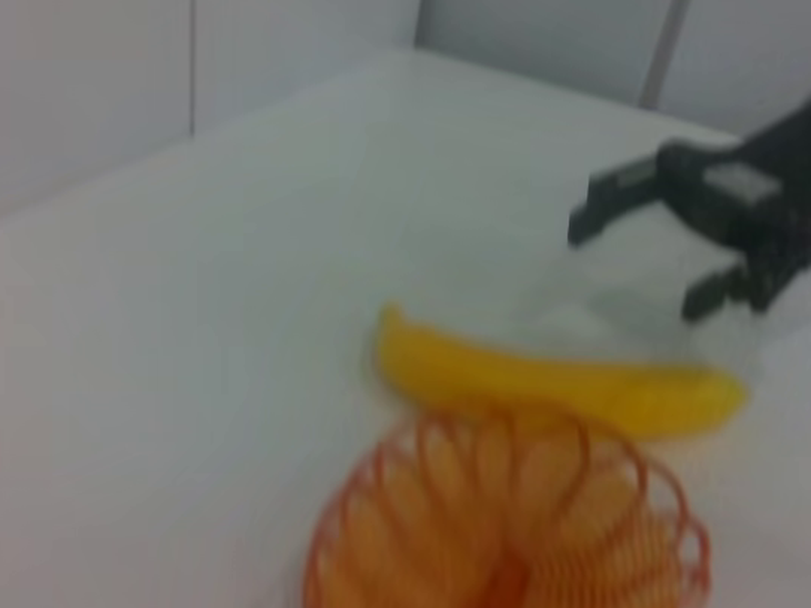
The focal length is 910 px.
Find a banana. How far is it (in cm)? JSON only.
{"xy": [556, 384], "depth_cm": 42.9}
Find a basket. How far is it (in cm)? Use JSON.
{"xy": [511, 563], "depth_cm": 35.0}
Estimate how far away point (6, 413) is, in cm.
41.0
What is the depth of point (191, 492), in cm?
38.0
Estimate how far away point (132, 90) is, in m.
0.613
